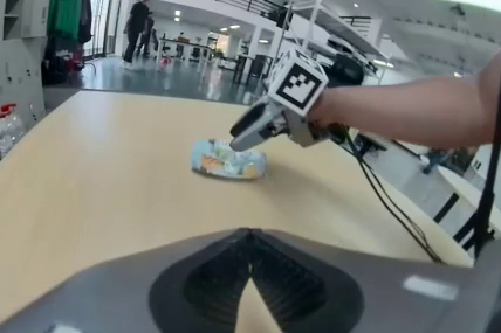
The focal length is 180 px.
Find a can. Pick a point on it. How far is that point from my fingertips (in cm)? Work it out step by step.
Where the fingertips would meet: at (257, 225), depth ≈ 11.0 cm
Can: at (230, 161), depth ≈ 32.5 cm
Forward = object depth - fingertip depth = 32.5 - 11.0 = 21.5 cm
Right of the fingertips ≈ -3.6 cm
Down from the fingertips ≈ -2.2 cm
Total distance = √(forward² + right² + down²) = √(21.5² + (-3.6)² + (-2.2)²) = 21.9 cm
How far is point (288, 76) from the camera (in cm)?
24.8
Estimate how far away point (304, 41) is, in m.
1.73
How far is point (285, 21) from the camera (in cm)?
202.0
